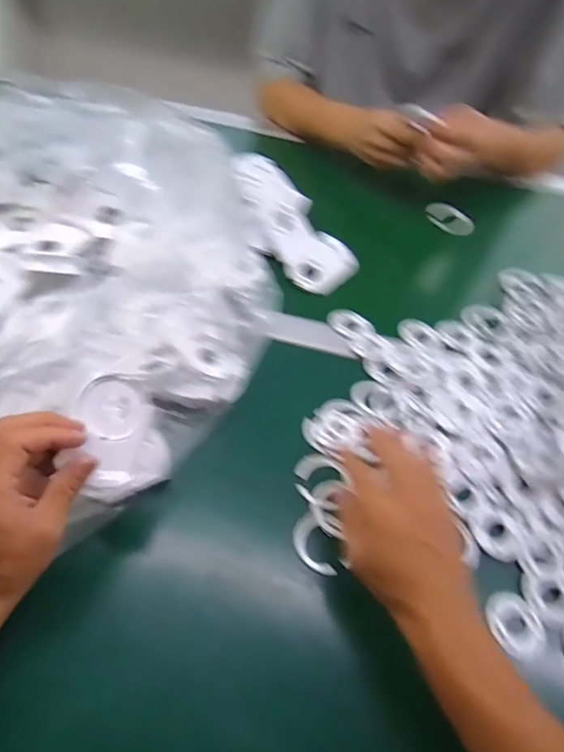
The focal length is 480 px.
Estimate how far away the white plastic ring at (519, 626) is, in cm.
39.9
